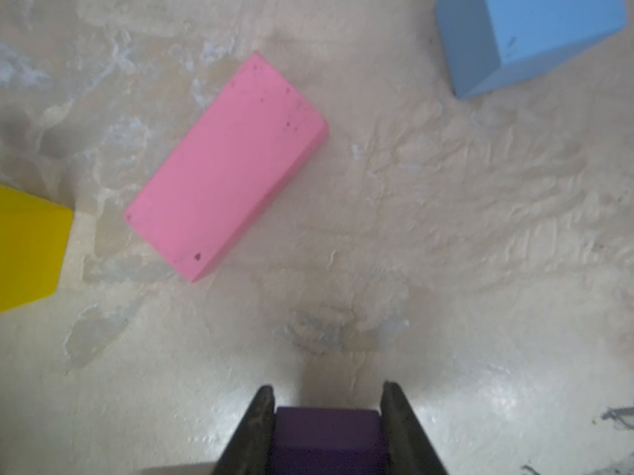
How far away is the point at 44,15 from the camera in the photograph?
112mm

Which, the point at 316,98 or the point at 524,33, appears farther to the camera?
the point at 316,98

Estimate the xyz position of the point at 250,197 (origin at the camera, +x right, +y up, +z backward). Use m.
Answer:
(-0.019, 0.011, -0.098)

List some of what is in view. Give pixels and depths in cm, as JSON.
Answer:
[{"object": "blue block", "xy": [528, 8], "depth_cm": 7.4}, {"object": "dark purple brick", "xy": [327, 443], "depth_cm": 8.3}, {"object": "pink bar", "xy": [227, 165], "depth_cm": 9.7}]

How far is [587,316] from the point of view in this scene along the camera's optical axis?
0.109 m

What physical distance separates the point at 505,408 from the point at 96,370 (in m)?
0.144

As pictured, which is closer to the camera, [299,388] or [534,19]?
[534,19]

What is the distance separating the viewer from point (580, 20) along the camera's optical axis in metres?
0.073

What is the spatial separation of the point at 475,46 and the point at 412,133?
0.097 ft

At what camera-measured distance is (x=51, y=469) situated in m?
0.127

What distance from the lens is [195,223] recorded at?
0.099 metres

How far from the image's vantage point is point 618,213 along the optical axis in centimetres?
10.5

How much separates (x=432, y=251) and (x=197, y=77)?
0.315 feet

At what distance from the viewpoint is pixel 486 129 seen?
0.106m

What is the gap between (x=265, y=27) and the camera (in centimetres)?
10.7

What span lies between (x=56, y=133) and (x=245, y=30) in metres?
0.073

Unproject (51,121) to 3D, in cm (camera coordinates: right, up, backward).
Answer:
(-9.1, 3.8, -11.5)

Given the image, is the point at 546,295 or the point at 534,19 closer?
the point at 534,19
